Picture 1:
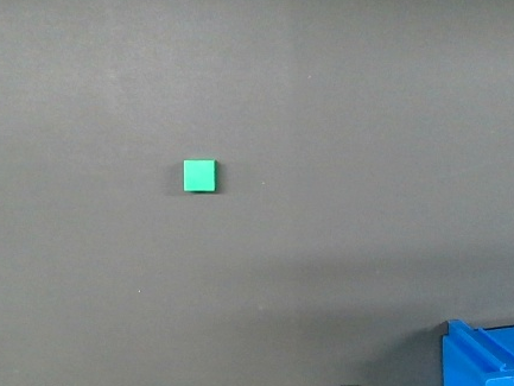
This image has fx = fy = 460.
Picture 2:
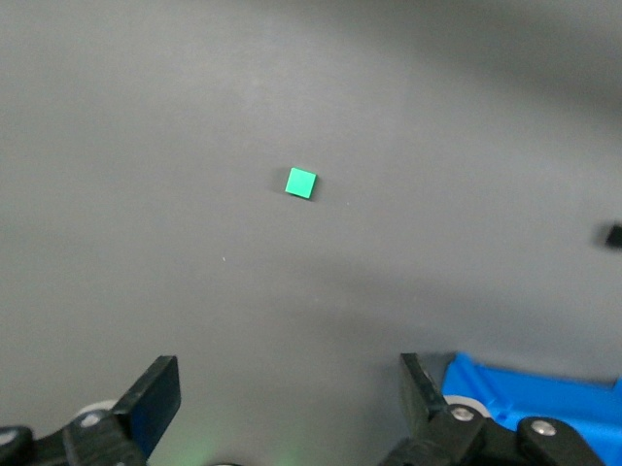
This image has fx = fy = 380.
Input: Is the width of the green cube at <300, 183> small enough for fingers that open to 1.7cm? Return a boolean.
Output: false
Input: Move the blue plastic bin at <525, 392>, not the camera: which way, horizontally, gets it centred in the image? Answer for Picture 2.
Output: left
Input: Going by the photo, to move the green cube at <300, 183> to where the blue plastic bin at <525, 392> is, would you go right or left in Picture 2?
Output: right
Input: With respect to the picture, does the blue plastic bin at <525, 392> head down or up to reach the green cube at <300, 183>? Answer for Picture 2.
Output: up
